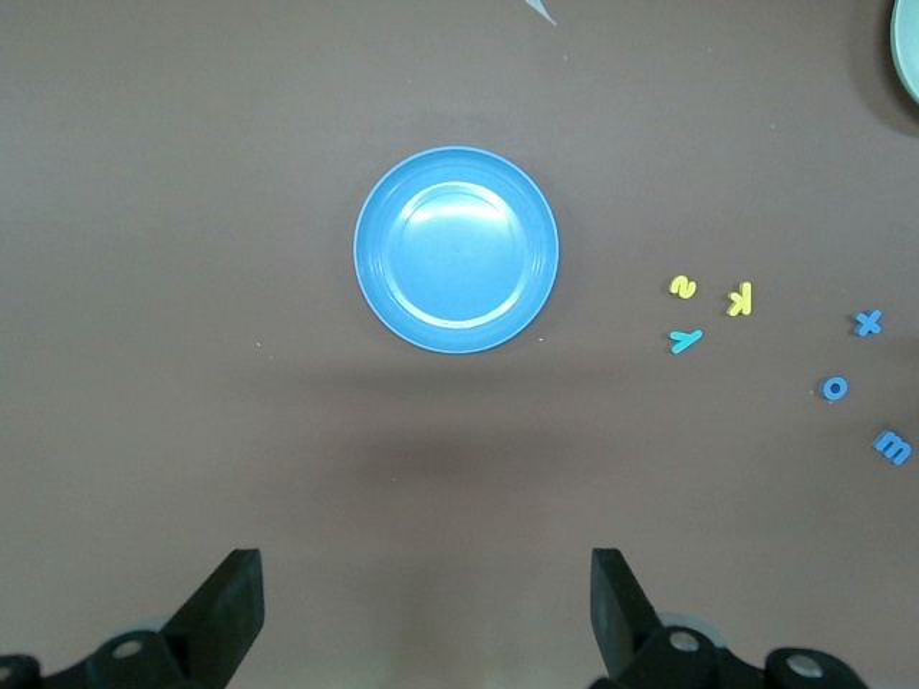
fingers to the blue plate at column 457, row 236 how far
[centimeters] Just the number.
42
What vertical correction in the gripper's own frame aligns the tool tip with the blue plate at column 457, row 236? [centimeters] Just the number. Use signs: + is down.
-14
